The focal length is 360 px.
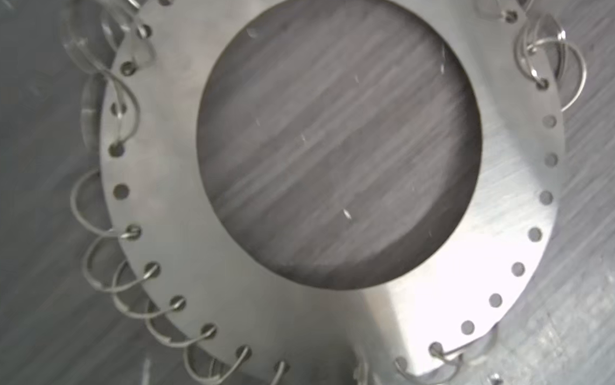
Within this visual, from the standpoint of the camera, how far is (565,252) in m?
0.111

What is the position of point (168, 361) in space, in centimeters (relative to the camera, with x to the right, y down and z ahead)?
(-4.2, 5.0, 11.9)

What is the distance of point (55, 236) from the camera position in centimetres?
12.4

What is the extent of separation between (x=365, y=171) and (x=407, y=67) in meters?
0.036

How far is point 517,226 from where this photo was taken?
0.109 metres

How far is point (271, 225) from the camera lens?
0.119m

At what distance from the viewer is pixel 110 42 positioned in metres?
0.126

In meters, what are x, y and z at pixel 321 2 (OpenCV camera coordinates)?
(0.006, -0.058, 0.122)

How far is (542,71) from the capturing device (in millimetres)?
112

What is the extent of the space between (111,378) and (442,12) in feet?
0.495

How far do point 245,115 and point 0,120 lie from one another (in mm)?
74

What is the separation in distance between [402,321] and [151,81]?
0.339 ft

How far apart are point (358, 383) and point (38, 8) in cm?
14.8

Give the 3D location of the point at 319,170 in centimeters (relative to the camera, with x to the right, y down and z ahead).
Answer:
(0.5, -0.7, 11.9)

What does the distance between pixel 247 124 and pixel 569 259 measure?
0.115 meters

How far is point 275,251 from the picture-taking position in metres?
0.118

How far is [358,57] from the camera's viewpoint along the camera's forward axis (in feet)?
0.394

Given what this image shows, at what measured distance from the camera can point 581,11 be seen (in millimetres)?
115
